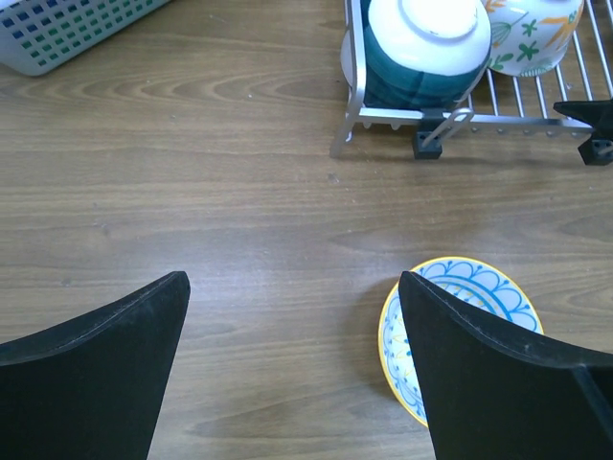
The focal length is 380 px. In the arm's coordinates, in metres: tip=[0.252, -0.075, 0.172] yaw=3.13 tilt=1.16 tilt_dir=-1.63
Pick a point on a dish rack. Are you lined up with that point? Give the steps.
Dish rack: at (437, 125)
Going straight down, the gripper lands at: (277, 313)
Offset right in the picture ≈ 0.115 m
Offset up in the picture ≈ 0.135 m
Picture right, in the arm's axes = (cos(yaw), sin(yaw)) = (cos(3.13), sin(3.13)) = (-1.000, 0.012)
Picture up, in the arm's axes = (-sin(yaw), cos(yaw)) = (-0.012, -1.000)
Move = offset right × picture right + offset up × picture up = 0.115 × (-1.000, 0.012) + 0.135 × (-0.012, -1.000) = (-0.117, -0.134) m
New position = tip + move = (0.252, -0.075) + (-0.117, -0.134) = (0.135, -0.209) m
Length of the move = √((-0.117)² + (-0.134)²) = 0.178 m
Lined up (within 0.02 m)? 0.178 ≥ 0.02, so no
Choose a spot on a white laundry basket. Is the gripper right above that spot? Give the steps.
White laundry basket: at (43, 33)
Going straight down, the gripper lands at: (277, 313)
Offset right in the picture ≈ -0.182 m
Offset up in the picture ≈ 0.199 m
Picture right, in the arm's axes = (cos(yaw), sin(yaw)) = (cos(3.13), sin(3.13)) = (-1.000, 0.012)
Picture up, in the arm's axes = (-sin(yaw), cos(yaw)) = (-0.012, -1.000)
Move = offset right × picture right + offset up × picture up = -0.182 × (-1.000, 0.012) + 0.199 × (-0.012, -1.000) = (0.180, -0.201) m
New position = tip + move = (0.252, -0.075) + (0.180, -0.201) = (0.432, -0.276) m
Length of the move = √(0.180² + (-0.201)²) = 0.270 m
Lined up (within 0.02 m)? 0.270 ≥ 0.02, so no
